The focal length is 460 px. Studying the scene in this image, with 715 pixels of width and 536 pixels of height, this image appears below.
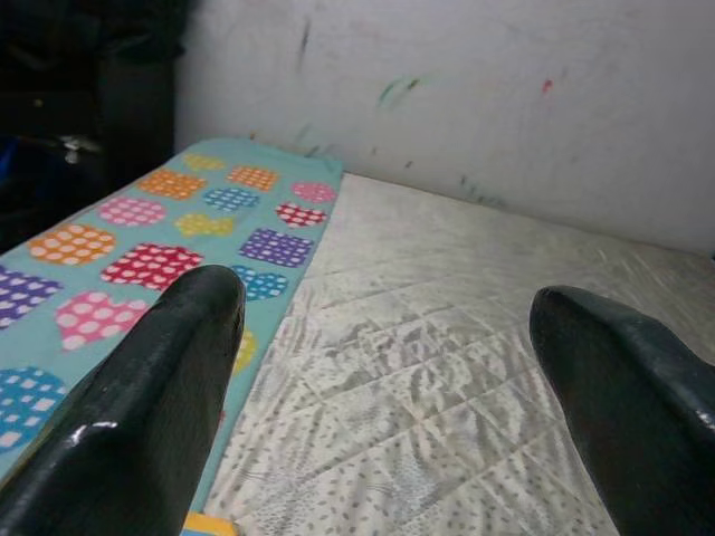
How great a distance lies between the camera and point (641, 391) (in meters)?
0.066

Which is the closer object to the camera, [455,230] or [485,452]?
[485,452]

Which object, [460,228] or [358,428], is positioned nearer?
[358,428]

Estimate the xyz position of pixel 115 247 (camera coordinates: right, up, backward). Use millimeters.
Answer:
(-445, 34, -807)

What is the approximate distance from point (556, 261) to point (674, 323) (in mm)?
288

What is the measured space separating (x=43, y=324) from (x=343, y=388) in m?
0.421

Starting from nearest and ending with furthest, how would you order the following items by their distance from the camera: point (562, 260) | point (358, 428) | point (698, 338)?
point (358, 428), point (698, 338), point (562, 260)

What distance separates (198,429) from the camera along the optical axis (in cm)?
7.7

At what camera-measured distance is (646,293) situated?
1.130m

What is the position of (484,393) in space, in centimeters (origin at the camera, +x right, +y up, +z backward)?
(17.9, -19.1, -68.4)

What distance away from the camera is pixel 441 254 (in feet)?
3.529

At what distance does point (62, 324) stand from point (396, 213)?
0.816 metres

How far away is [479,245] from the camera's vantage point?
46.03 inches

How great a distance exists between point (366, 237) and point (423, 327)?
0.335 m

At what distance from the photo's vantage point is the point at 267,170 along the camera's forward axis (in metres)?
1.268

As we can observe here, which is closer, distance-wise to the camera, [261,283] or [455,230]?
[261,283]

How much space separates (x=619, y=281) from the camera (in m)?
1.158

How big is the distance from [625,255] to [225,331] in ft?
4.778

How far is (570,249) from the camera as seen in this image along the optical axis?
1.278 m

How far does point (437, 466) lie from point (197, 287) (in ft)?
1.774

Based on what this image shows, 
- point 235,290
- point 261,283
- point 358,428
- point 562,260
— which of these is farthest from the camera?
point 562,260

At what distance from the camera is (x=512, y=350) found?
31.38 inches

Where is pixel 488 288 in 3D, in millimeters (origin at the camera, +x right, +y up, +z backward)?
(264, -47, -973)
